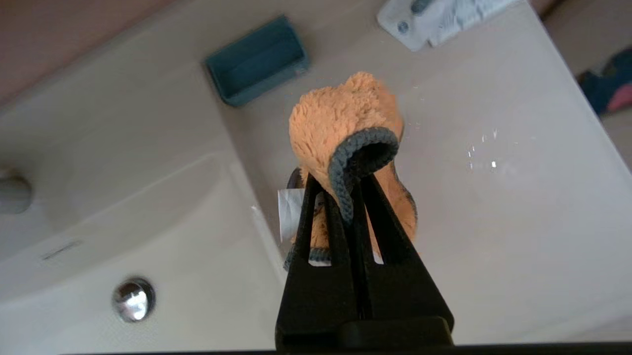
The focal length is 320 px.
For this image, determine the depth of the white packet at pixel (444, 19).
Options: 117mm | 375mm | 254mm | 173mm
375mm

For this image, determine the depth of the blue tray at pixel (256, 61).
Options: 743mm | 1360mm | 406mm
406mm

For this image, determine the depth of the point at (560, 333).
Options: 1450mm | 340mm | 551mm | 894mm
340mm

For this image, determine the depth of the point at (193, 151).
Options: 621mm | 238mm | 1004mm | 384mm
384mm

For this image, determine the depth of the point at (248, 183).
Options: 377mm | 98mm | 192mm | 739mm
377mm

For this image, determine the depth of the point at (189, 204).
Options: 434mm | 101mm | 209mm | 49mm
434mm

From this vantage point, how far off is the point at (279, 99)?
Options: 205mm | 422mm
422mm

